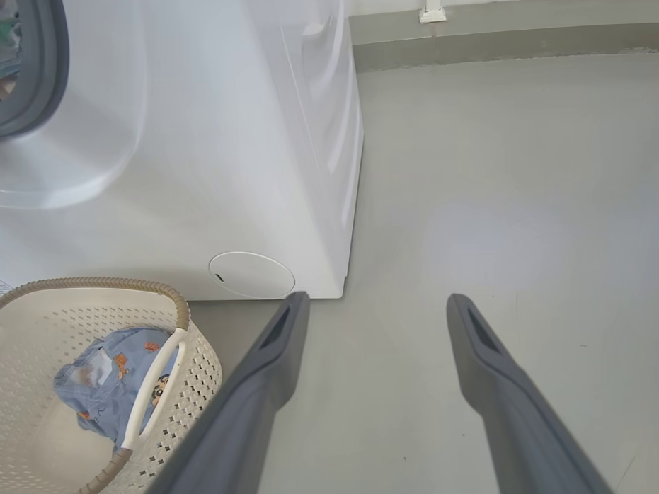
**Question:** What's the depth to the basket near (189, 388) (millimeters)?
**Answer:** 361

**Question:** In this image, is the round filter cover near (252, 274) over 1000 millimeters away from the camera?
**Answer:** No.

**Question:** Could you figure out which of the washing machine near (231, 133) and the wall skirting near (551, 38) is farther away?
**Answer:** wall skirting

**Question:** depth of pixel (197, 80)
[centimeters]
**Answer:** 25.2

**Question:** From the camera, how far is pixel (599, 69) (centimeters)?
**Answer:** 71.5

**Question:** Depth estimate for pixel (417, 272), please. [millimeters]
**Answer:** 490

